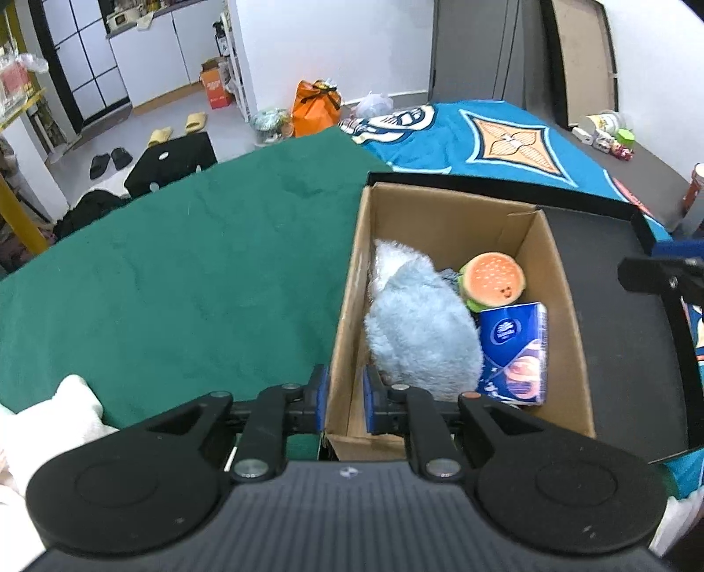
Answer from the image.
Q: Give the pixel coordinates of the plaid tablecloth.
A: Plaid tablecloth not found
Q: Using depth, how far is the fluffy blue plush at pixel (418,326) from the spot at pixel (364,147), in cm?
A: 37.5
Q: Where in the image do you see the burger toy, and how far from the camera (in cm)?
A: (493,284), 24.3 centimeters
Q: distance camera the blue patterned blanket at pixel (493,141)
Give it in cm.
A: 47.7
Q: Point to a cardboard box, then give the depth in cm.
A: (568,317), 18.0 centimeters
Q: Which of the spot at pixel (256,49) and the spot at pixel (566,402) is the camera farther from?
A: spot at pixel (256,49)
